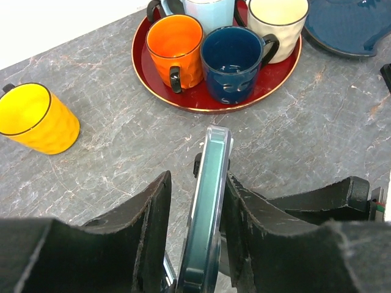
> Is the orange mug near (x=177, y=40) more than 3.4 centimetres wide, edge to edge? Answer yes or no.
Yes
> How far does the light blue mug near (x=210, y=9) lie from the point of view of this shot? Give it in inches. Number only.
13.6
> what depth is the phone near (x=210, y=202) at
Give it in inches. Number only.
3.8
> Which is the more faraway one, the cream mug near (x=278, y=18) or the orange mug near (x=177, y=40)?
orange mug
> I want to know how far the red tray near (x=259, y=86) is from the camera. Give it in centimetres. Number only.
39.6
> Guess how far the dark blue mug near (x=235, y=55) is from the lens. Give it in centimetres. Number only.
38.4
